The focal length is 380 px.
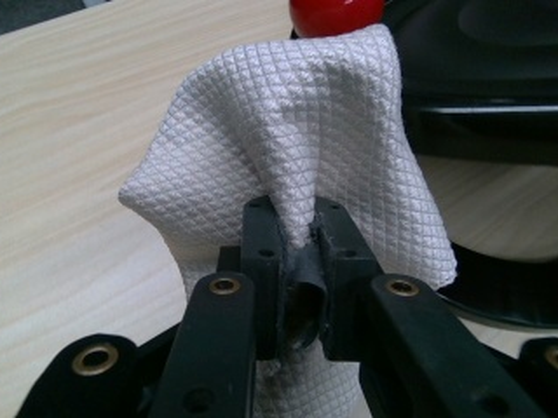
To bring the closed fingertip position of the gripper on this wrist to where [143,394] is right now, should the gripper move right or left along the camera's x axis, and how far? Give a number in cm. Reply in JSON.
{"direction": "left", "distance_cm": 2.6}

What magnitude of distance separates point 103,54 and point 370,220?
0.282 meters

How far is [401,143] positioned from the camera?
96mm

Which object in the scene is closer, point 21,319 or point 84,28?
point 21,319

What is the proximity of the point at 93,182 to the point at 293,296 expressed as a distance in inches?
8.03

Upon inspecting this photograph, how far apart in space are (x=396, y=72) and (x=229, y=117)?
4.2cm

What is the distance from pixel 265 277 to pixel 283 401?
0.119 ft

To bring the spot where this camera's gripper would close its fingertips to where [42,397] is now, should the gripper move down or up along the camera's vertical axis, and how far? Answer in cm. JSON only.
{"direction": "down", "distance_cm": 1.9}

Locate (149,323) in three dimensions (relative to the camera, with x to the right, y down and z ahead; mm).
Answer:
(-73, 64, 208)

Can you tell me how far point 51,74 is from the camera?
283 mm

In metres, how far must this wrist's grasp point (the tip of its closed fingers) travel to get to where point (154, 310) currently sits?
0.133

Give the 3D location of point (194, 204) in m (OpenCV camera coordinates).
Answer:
(-0.024, -0.001, 0.108)

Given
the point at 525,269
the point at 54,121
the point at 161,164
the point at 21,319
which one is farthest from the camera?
the point at 54,121

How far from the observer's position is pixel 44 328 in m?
0.202

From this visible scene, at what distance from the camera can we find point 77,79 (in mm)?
282

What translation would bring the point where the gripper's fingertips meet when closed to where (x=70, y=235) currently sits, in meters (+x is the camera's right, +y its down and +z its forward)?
(-0.132, 0.009, 0.112)

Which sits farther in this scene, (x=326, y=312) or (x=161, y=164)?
(x=161, y=164)

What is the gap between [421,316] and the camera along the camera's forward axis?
6.5cm

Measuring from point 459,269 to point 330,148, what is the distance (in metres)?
0.170

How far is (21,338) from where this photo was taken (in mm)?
198

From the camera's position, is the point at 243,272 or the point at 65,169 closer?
the point at 243,272

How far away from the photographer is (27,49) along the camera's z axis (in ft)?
0.958

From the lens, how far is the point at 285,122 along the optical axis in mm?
93

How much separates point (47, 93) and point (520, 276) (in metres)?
0.345

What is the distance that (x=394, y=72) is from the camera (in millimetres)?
90

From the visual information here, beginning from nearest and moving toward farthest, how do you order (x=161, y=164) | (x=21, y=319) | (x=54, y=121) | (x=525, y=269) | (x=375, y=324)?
(x=375, y=324), (x=161, y=164), (x=21, y=319), (x=525, y=269), (x=54, y=121)

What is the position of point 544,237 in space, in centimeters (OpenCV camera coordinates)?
(17.3, 1.9, 25.4)
